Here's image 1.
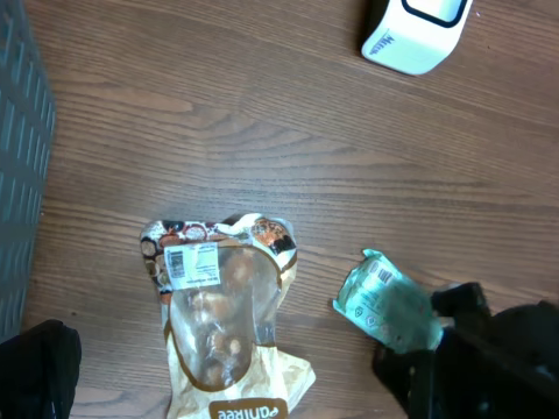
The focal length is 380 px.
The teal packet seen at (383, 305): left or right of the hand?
I'd say right.
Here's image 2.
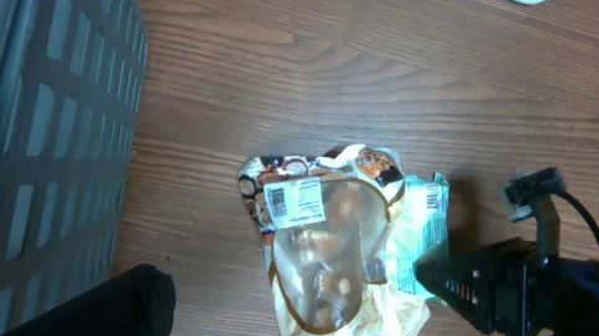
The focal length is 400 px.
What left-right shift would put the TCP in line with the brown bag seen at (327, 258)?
Close to 0.030 m to the left.
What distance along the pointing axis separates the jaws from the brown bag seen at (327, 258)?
Roughly 0.218 m ahead of the tips.
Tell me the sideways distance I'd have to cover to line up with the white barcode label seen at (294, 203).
Close to 0.056 m to the left.
